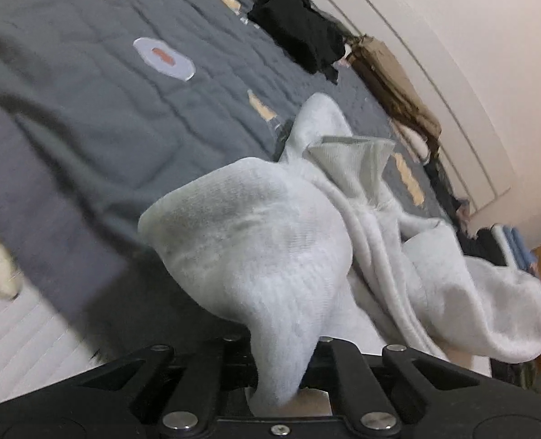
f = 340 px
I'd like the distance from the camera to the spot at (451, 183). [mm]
1829
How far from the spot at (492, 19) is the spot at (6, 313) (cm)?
220.1
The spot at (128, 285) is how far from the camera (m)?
0.176
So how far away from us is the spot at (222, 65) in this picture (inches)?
15.3
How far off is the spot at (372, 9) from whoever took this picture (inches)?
60.3
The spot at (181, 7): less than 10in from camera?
No
